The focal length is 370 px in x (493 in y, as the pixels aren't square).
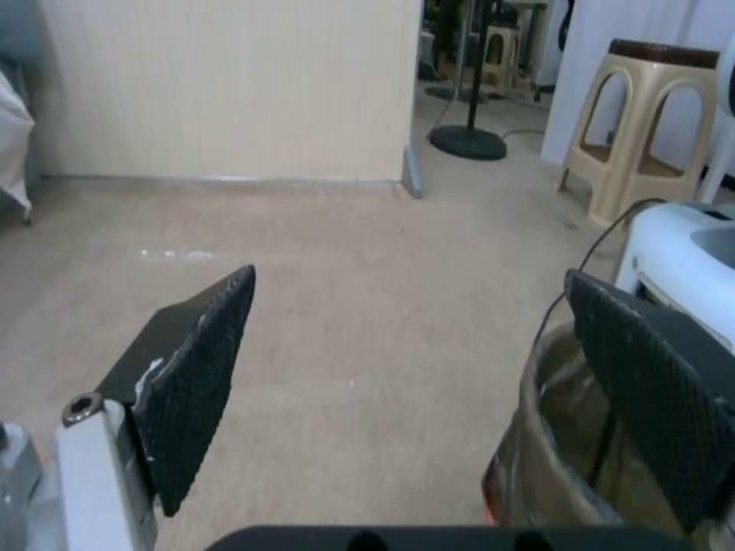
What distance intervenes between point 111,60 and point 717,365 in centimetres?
135.0

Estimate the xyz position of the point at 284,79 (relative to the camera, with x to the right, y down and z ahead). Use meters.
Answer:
(-0.255, -0.470, 1.177)

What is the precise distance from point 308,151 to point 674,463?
49.86 inches

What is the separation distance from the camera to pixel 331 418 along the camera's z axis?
1.940 feet

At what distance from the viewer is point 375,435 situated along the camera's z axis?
0.577 metres

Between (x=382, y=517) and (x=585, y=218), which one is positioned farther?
(x=585, y=218)

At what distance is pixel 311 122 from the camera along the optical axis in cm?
123.6

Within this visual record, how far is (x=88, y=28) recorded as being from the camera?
1.022 metres

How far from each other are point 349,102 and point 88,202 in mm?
797

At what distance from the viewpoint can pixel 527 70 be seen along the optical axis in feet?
11.795

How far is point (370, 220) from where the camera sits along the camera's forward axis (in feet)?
3.702

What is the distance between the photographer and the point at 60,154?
110.7 cm

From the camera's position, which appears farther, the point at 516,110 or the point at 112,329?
the point at 516,110

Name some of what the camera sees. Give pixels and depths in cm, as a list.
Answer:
- can (551,452): 26.5 cm

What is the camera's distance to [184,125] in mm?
1156

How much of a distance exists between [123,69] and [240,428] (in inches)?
37.49

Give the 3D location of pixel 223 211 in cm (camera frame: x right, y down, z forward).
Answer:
(-40.5, -14.5, 107.3)

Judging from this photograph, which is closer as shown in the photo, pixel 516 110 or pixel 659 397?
pixel 659 397
